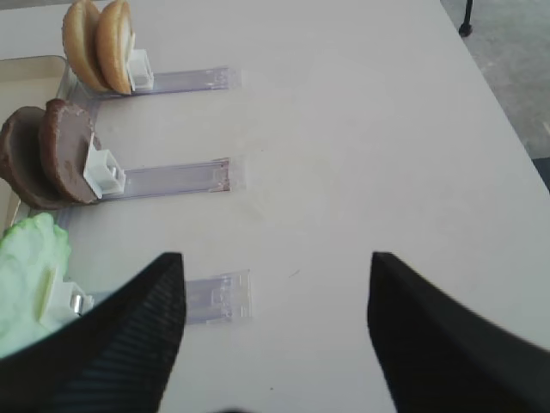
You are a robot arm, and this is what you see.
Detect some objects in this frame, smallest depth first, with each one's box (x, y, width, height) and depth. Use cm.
green toy lettuce: [0, 213, 71, 145]; 28.4 cm
white plastic block: [39, 273, 55, 58]; 30.1 cm
toy burger bun: [0, 107, 70, 103]; 33.0 cm
clear plastic rail: [90, 270, 162, 54]; 33.6 cm
toy burger bun: [39, 99, 58, 105]; 34.3 cm
white plastic block: [83, 135, 42, 64]; 37.5 cm
clear plastic rail: [101, 158, 129, 43]; 41.1 cm
toy burger bun: [95, 0, 38, 94]; 41.6 cm
toy burger bun: [62, 0, 48, 91]; 41.8 cm
white plastic block: [126, 49, 28, 42]; 47.7 cm
clear plastic rail: [64, 66, 177, 55]; 50.1 cm
beige tray: [0, 56, 74, 174]; 51.2 cm

